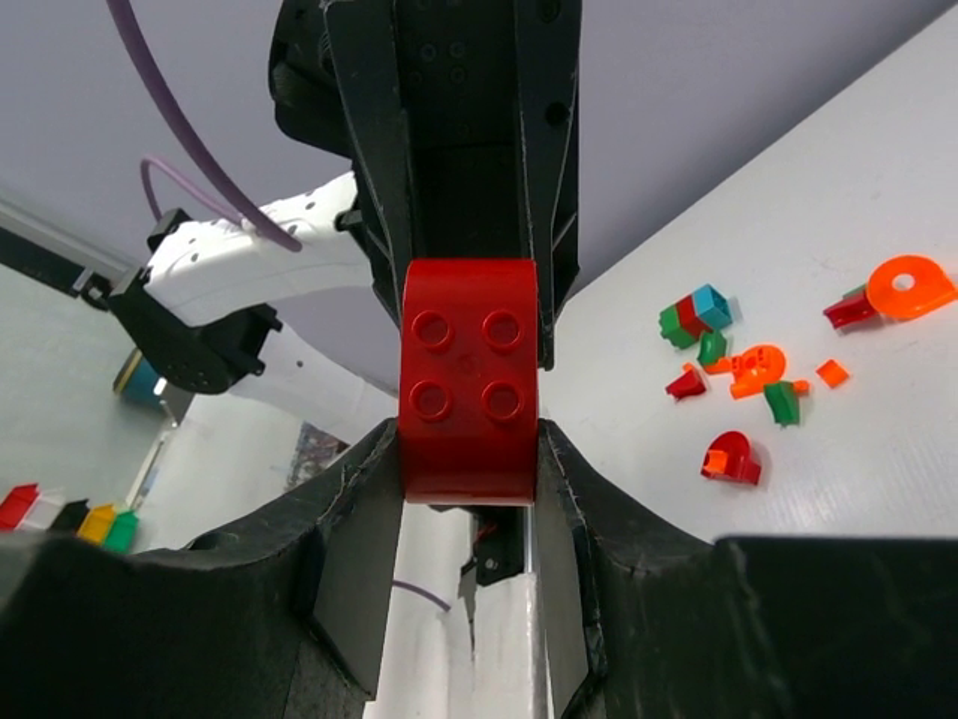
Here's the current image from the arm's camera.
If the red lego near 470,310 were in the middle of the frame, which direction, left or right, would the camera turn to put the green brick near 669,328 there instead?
right
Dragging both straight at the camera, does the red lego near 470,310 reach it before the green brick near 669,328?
yes
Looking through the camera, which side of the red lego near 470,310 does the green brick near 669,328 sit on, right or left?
right
